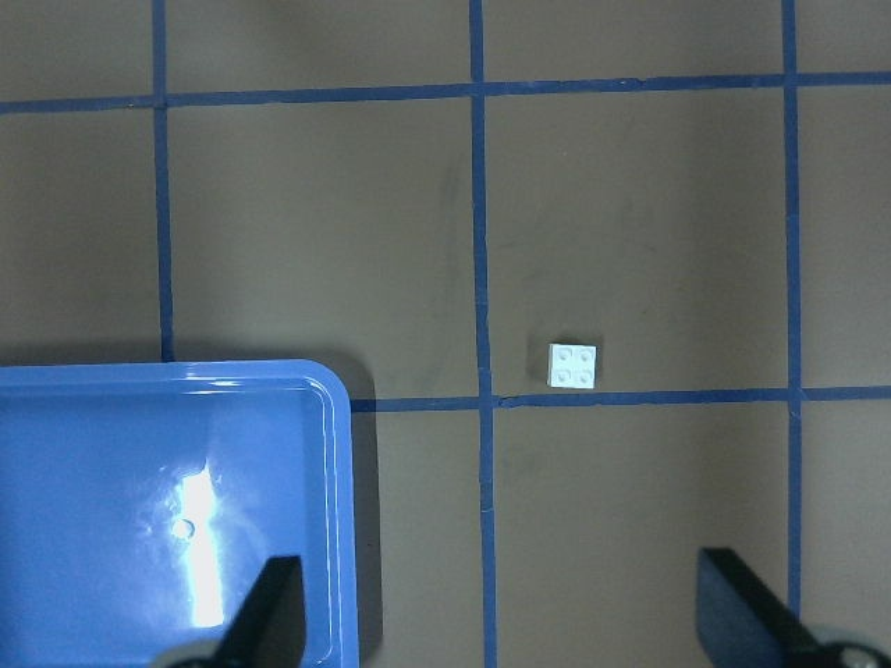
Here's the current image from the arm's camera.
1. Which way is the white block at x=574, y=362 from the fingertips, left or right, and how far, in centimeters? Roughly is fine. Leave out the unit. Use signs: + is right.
8
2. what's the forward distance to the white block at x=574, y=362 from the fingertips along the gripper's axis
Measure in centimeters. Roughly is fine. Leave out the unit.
32
